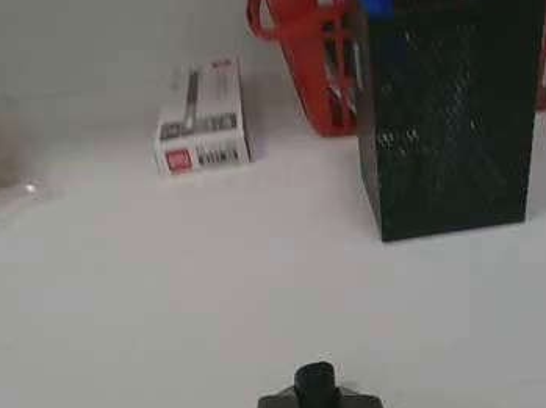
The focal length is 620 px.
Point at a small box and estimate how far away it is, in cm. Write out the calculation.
Position in the image: (204, 118)
Edges: (157, 125), (241, 112)
Span in the image = √((241 − 157)² + (125 − 112)²) = 85 px
Actual span ≈ 5.6 cm
Distance = focal length × actual span / span in the image = 620 × 5.6 / 85 = 40.8 cm
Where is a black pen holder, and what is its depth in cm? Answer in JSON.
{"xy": [448, 97], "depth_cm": 25.9}
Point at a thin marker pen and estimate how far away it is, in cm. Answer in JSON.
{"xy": [316, 391], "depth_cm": 19.6}
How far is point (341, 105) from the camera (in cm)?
38.3
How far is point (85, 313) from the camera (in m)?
0.296
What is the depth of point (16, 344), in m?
0.285
